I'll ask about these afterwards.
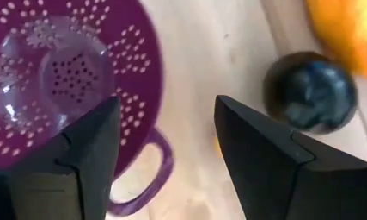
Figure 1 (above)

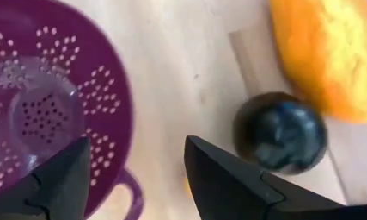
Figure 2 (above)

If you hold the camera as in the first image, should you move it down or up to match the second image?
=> Up
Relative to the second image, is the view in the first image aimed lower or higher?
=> Lower
